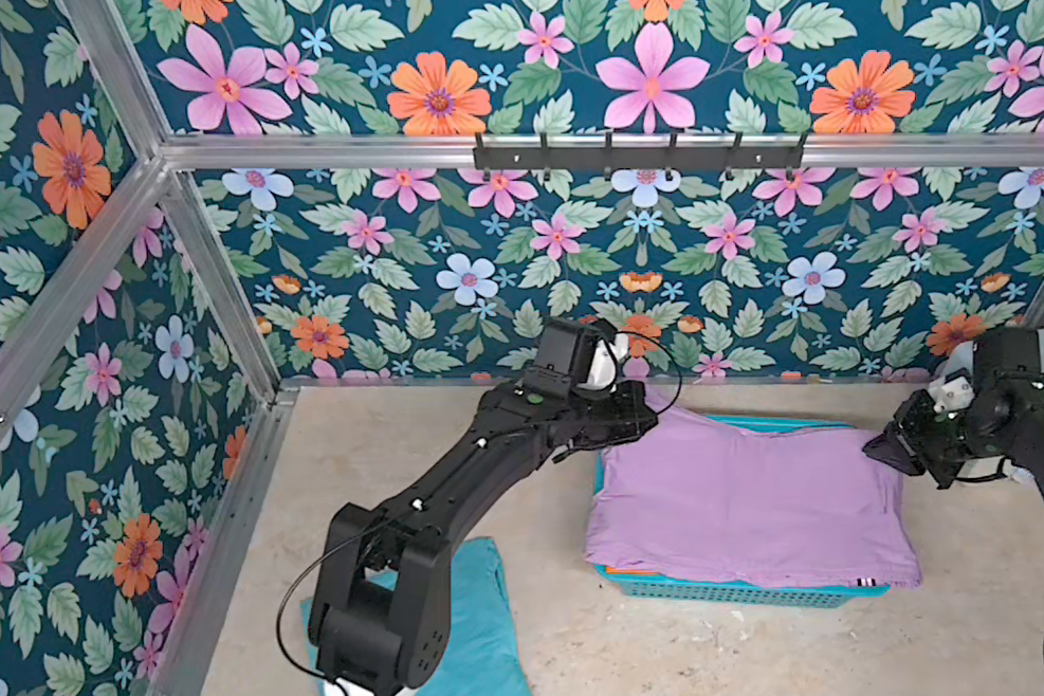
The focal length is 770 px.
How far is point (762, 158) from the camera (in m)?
0.939
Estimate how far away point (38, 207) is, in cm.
78.5
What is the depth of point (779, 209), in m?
1.041
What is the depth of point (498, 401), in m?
0.737
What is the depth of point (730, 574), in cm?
88.0
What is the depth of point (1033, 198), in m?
1.021
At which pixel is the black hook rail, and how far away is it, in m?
(544, 158), 0.943 m
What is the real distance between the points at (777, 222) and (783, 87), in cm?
18.9
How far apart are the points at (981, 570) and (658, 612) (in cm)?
42.8
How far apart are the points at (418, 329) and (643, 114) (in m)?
0.472
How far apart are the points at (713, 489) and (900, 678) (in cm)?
31.7
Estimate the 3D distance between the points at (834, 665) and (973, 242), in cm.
61.4
